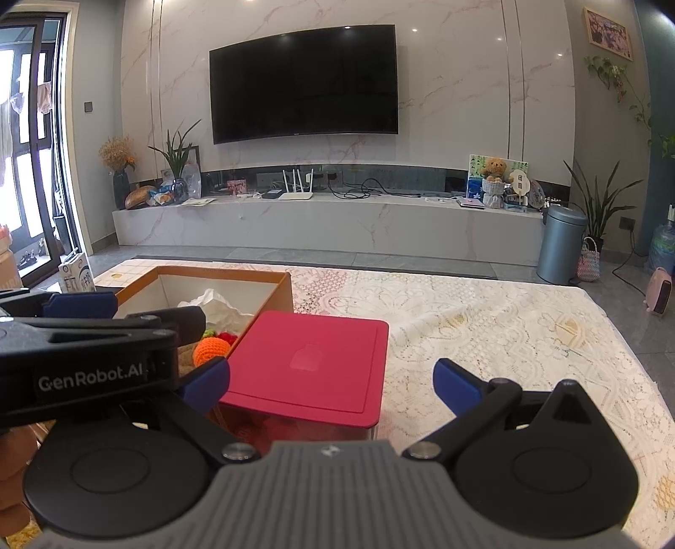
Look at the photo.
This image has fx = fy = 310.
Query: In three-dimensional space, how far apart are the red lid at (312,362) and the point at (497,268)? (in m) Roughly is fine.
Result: A string stretched from the red lid at (312,362) to the point at (497,268) would measure 1.6 meters.
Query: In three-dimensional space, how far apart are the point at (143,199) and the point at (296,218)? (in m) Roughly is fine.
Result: A string stretched from the point at (143,199) to the point at (296,218) would measure 1.3 meters.
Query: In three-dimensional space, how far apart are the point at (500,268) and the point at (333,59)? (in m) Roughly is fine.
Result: A string stretched from the point at (500,268) to the point at (333,59) would measure 1.5 meters.
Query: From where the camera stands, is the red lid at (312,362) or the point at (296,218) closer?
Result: From the camera's viewpoint, the closer of the red lid at (312,362) and the point at (296,218) is the red lid at (312,362).
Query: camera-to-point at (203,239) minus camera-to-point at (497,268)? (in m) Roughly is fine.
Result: Seen from the camera, the point at (203,239) lies further off than the point at (497,268) by about 0.4 meters.
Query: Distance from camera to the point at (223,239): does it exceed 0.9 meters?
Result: yep
